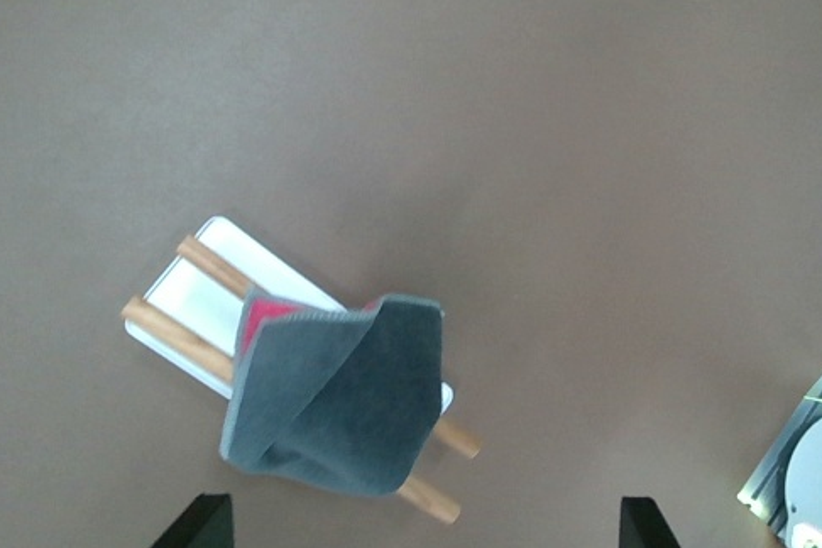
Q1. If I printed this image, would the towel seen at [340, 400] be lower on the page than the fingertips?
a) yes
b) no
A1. b) no

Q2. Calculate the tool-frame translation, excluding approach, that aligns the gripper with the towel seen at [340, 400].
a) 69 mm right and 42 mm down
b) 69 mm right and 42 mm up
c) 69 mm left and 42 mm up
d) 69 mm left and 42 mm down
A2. d) 69 mm left and 42 mm down

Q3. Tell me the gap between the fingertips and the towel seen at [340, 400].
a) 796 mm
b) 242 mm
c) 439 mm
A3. b) 242 mm

